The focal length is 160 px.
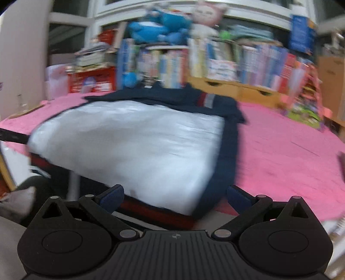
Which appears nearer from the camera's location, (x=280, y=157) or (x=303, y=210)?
(x=303, y=210)

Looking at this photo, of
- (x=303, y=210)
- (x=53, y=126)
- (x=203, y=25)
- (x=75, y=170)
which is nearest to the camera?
(x=303, y=210)

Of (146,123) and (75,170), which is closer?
(75,170)

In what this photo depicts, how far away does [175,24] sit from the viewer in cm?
60.2

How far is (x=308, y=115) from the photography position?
43.4 cm

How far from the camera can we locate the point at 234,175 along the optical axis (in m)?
0.178

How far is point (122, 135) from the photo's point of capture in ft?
0.746

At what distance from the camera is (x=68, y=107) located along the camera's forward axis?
1.535 ft

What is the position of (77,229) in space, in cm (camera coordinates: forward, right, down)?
(5.1, -4.0, 3.3)

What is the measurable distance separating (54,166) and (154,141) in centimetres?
17.2

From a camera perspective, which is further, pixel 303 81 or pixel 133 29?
pixel 133 29

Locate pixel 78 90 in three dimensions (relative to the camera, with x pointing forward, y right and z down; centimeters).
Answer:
(79.1, -57.9, -34.0)

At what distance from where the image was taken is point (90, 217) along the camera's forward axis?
0.065 meters

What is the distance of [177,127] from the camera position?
272 mm

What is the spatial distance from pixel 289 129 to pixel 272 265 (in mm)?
458

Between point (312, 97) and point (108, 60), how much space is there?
0.900m

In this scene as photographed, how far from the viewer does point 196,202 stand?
0.550 ft

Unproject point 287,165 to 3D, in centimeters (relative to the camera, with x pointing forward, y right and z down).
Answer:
(21.0, 17.3, 2.7)

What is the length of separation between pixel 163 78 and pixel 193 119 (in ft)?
1.730

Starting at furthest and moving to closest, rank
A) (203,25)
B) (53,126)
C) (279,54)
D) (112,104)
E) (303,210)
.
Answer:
(203,25)
(279,54)
(112,104)
(53,126)
(303,210)

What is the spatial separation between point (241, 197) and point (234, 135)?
0.168 meters

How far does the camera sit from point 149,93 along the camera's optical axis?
0.489 metres

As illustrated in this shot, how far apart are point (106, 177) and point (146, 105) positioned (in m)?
0.274
